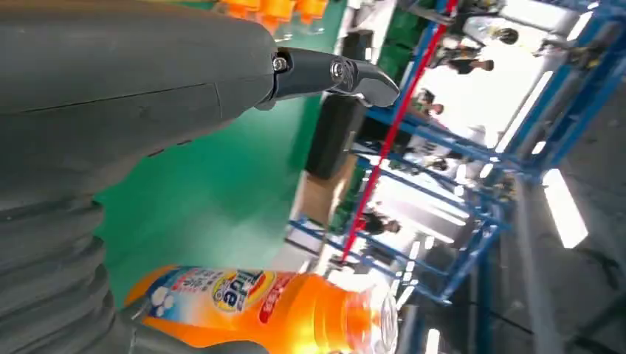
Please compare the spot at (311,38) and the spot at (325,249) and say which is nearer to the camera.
The spot at (311,38)
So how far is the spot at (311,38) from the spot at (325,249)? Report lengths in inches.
26.6 inches
